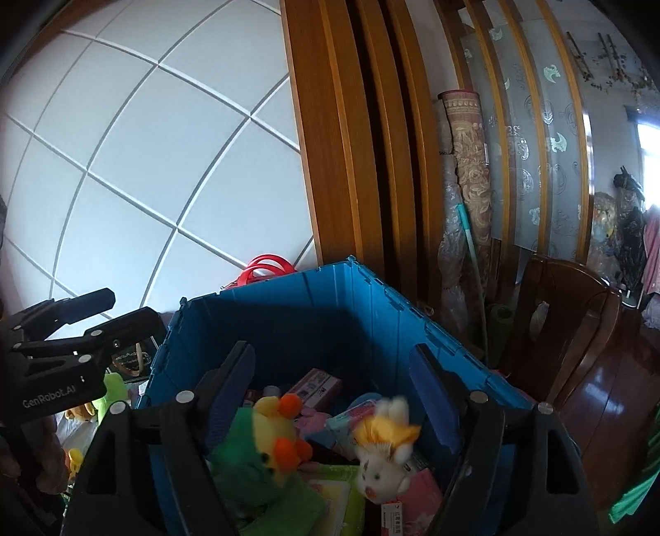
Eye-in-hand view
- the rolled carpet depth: 89 cm
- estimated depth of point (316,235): 78 cm
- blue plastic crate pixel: (330,301)
